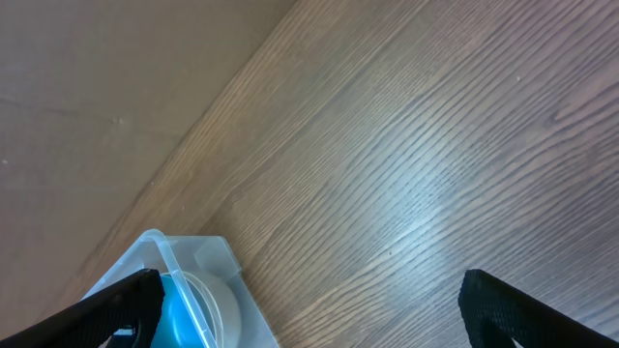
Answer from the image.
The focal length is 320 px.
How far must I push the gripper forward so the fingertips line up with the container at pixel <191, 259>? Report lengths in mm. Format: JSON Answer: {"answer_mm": 307}
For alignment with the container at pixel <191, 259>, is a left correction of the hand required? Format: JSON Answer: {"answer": true}
